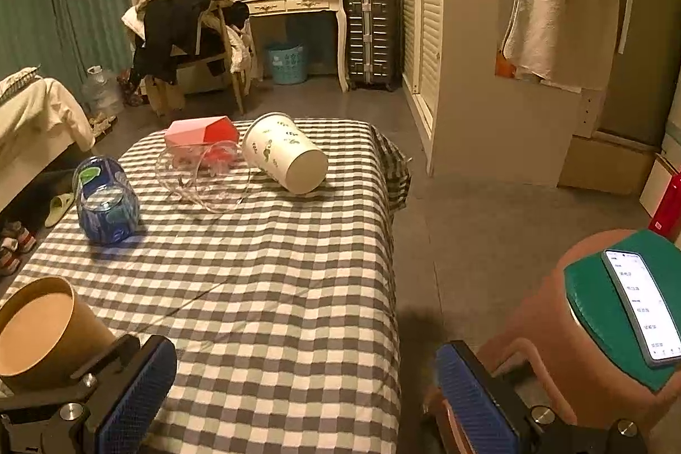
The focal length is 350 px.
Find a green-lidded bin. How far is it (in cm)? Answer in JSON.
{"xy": [285, 59], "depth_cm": 225.4}
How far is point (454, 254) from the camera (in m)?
1.01
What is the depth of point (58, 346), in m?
0.13
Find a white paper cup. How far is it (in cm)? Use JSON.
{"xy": [275, 147], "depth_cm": 34.3}
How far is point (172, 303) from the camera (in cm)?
26.3
